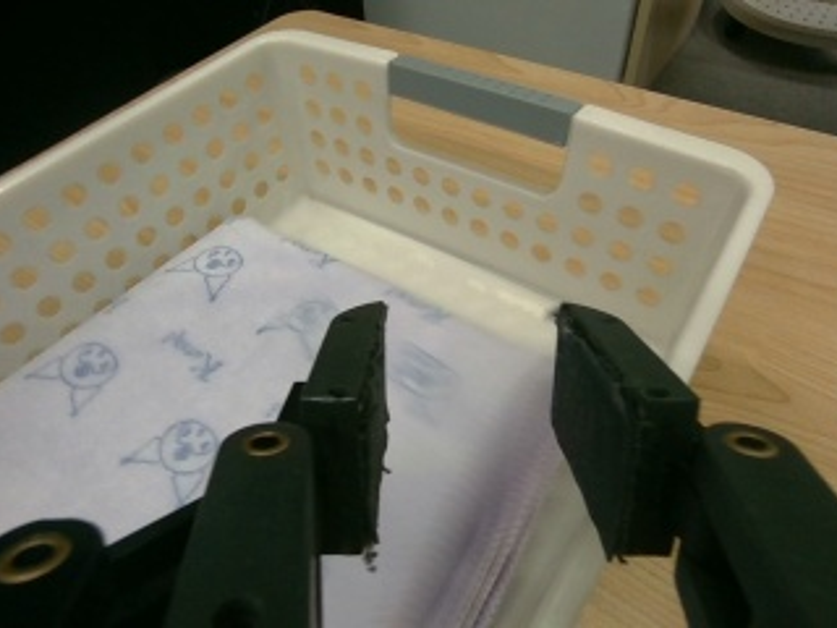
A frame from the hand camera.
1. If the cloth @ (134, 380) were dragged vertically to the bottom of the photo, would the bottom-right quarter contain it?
no
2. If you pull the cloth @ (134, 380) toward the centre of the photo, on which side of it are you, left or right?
right
